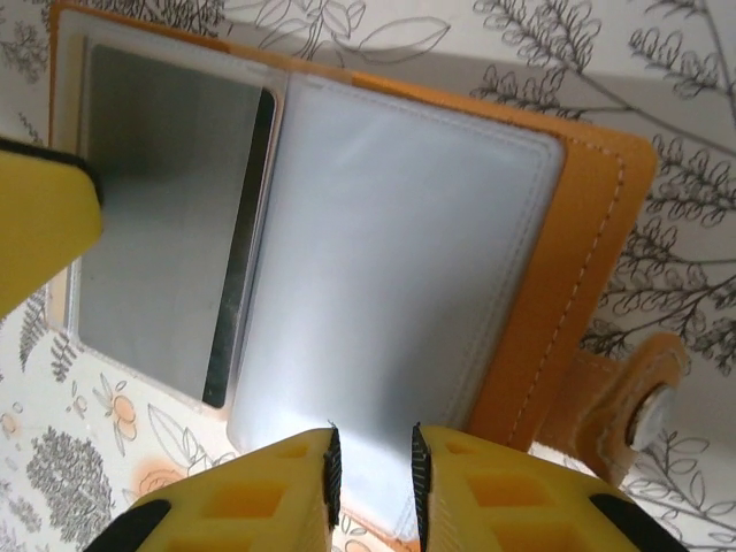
Question: Camera distance of the card holder located at (587, 230), in m?
Answer: 0.075m

Question: Camera distance of pixel (607, 105), in m?
Answer: 0.085m

Question: Camera distance of pixel (191, 182), in m?
Answer: 0.108m

